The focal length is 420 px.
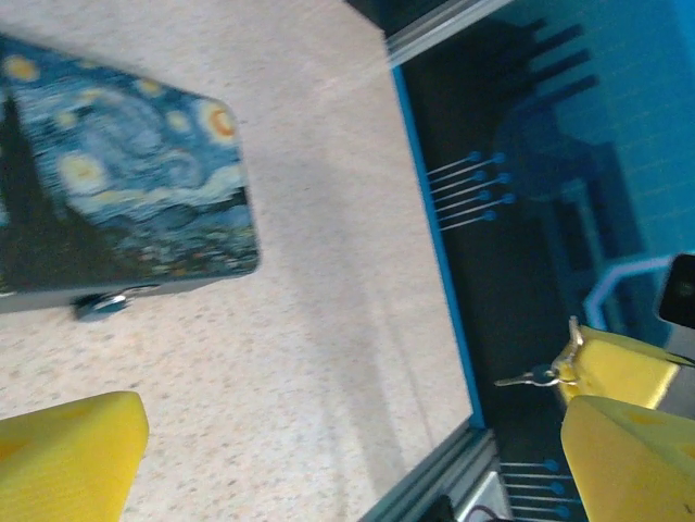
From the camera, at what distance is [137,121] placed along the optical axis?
249 mm

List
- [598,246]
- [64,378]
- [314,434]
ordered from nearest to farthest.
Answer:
[64,378] < [314,434] < [598,246]

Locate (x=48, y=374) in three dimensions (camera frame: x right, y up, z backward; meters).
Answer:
(-0.176, -0.067, -0.247)

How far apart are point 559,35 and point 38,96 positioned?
734mm

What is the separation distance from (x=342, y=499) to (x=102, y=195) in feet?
1.161

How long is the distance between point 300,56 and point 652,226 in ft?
1.808

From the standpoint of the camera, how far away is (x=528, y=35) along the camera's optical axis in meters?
0.700

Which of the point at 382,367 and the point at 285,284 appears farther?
the point at 382,367

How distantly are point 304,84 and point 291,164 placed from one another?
13.0 cm

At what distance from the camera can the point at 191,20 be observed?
40.7 cm

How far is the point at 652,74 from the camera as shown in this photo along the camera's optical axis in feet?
1.983

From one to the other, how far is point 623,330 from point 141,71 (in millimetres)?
700

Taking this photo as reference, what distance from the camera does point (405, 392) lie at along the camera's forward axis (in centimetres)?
55.2

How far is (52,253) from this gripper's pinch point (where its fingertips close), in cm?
17.9

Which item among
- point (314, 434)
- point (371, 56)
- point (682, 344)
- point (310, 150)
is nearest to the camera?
point (682, 344)

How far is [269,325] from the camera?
0.395 metres

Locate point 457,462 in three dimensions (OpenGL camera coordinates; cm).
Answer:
(16.4, -30.0, -62.3)

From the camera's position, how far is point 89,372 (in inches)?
10.41

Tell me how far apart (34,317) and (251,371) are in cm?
16.7

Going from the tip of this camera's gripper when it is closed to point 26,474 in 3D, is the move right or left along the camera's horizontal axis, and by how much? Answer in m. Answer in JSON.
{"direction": "left", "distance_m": 0.048}

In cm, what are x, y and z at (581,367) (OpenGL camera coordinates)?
(10.7, -4.9, -19.1)

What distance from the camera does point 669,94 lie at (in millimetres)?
593

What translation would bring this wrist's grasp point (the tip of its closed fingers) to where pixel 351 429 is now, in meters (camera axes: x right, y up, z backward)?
(0.003, -0.145, -0.357)

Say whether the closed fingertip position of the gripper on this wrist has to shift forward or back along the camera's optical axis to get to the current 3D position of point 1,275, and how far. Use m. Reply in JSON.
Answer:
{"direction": "forward", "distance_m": 0.086}

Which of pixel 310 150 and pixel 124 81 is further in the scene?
pixel 310 150

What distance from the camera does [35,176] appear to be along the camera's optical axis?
0.199m
